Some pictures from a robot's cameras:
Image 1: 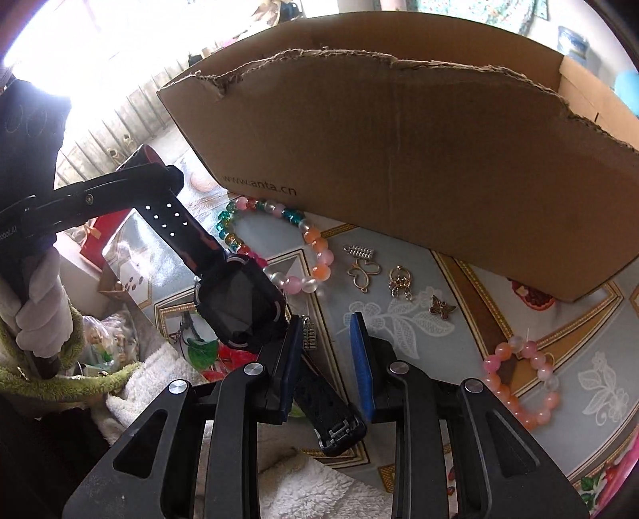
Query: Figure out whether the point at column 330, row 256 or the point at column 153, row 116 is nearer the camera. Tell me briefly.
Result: It looks like the point at column 330, row 256 is nearer.
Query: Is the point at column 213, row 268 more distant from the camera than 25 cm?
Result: no
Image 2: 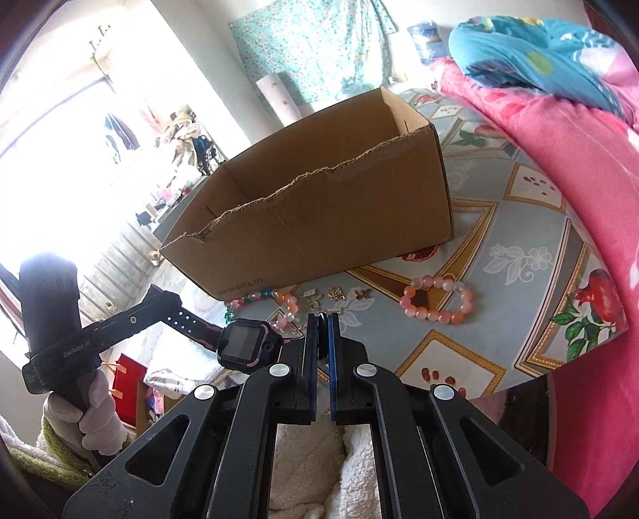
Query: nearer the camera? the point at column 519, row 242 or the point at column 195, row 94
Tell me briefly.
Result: It looks like the point at column 519, row 242 is nearer.
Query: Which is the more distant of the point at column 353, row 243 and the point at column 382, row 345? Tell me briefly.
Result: The point at column 353, row 243 is further away.
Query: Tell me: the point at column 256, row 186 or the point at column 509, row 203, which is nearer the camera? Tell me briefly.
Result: The point at column 509, row 203, I think.
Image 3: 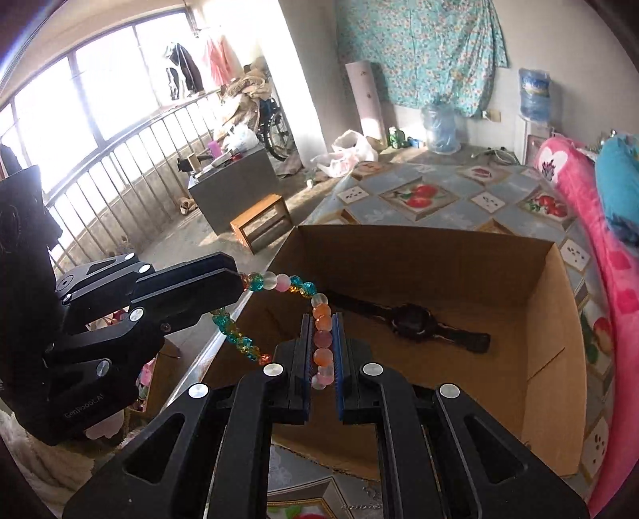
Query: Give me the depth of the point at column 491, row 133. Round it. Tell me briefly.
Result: 142 cm or so.
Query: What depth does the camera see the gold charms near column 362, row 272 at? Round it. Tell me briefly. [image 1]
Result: That's 14 cm.
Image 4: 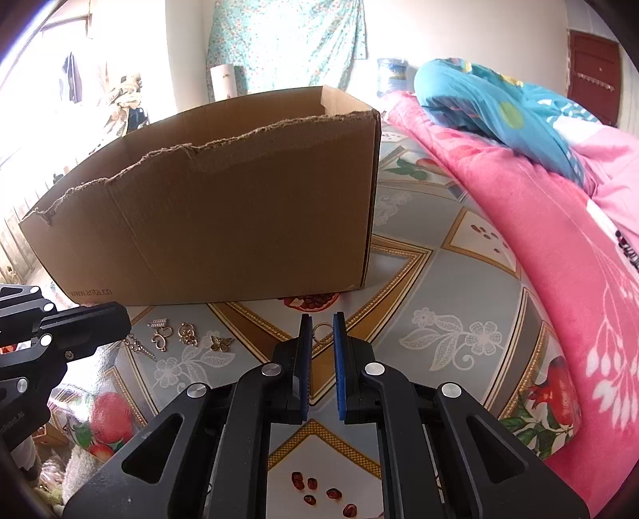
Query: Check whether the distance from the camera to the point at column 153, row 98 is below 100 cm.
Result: no
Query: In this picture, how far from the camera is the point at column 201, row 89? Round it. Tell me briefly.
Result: I'd estimate 155 cm.
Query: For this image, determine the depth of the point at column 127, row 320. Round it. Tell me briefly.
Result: I'd estimate 12 cm.
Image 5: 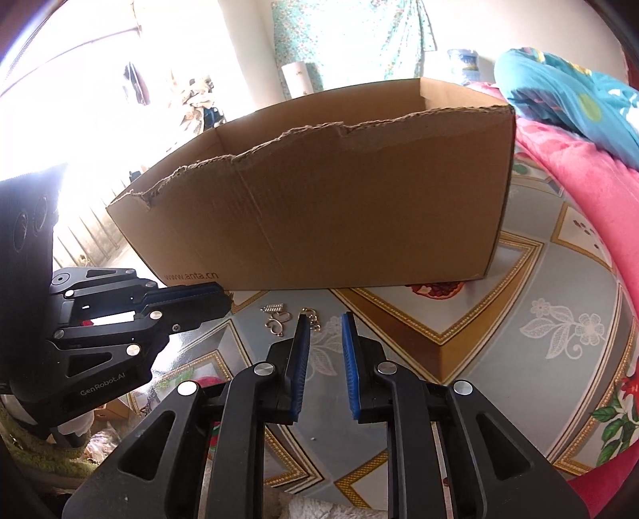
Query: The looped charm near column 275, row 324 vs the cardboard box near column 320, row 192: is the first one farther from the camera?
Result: yes
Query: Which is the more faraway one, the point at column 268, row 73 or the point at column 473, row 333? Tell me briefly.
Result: That's the point at column 268, row 73.
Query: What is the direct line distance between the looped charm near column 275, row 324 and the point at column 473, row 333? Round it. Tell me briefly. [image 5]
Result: Approximately 15 cm.
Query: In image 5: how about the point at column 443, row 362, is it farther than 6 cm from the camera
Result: yes
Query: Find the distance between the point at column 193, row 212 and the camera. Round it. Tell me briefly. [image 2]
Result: The point at column 193, row 212 sits about 30 cm away.
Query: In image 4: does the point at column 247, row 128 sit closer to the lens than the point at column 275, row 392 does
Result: no
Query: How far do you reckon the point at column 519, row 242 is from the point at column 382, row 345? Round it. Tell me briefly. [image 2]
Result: Roughly 14 cm in a straight line.
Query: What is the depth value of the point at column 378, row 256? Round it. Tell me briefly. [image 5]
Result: 16 cm, roughly.
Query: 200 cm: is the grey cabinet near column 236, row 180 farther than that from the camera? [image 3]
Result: no
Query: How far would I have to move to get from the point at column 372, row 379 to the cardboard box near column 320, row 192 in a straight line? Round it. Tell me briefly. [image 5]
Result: About 9 cm, straight-line.
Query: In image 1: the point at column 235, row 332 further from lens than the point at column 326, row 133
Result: yes
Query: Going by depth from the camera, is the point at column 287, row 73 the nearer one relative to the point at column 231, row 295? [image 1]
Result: yes
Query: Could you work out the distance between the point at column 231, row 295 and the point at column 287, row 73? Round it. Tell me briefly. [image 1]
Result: I'd say 10 cm.
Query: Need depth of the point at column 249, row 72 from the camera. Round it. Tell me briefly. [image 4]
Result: Somewhere near 159 cm.
